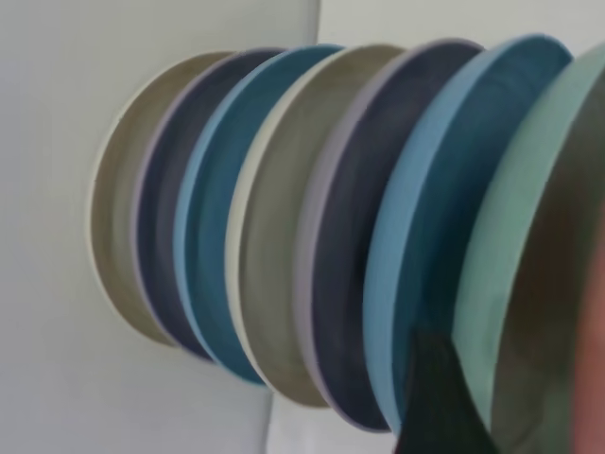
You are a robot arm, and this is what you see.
Range to pixel (272, 139)? Tell me briefly.
It's 26.3 cm away.
Range to pixel (204, 45)? Tell me briefly.
It's 44.7 cm away.
Range to pixel (55, 271)? Tell me briefly.
It's 39.6 cm away.
Range to pixel (100, 219)? Tell me briefly.
It's 33.2 cm away.
Range to pixel (411, 282)? Tell me briefly.
It's 21.2 cm away.
Range to pixel (388, 216)? Tell me briefly.
It's 21.3 cm away.
